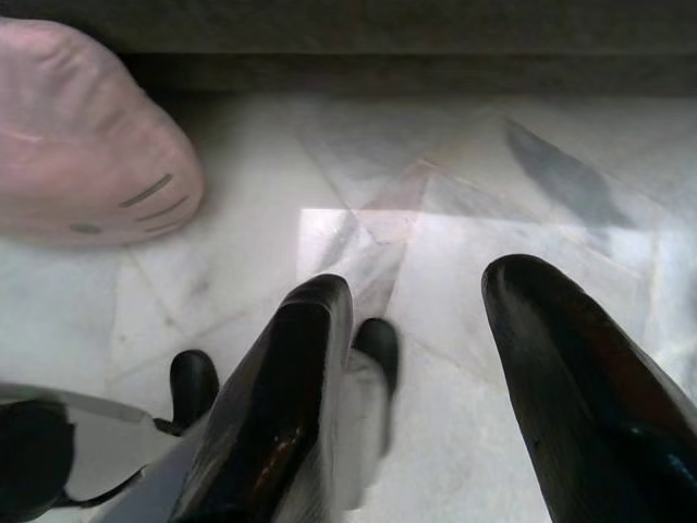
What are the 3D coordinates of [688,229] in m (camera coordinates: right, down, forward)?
(0.477, -0.034, 0.609)

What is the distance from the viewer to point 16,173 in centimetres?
47.1

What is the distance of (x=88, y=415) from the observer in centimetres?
35.0

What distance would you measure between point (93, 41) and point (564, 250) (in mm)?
618

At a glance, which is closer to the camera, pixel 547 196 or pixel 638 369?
pixel 638 369

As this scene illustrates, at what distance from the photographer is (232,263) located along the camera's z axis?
65.6cm

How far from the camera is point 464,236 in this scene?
635mm

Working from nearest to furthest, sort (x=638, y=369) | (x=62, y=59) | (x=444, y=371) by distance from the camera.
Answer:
(x=638, y=369) → (x=62, y=59) → (x=444, y=371)

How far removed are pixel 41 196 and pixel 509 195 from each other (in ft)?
1.96

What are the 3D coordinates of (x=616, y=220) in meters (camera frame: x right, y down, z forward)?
(0.381, -0.046, 0.614)

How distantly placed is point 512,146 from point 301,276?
1.175 feet

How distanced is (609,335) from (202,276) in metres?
0.64

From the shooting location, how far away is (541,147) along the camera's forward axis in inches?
24.64

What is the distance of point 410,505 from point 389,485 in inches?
1.49

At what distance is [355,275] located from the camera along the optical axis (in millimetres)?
642

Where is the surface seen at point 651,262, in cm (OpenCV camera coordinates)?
(42.8, 1.2, 61.1)

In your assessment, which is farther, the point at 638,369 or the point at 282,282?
the point at 282,282

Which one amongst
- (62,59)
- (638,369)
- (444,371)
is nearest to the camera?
(638,369)

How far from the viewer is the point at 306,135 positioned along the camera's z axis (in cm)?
66.8

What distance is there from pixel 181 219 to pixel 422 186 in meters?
0.35

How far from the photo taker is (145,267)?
0.66 m

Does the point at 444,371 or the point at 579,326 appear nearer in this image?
the point at 579,326

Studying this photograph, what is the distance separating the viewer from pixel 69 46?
39.5 cm
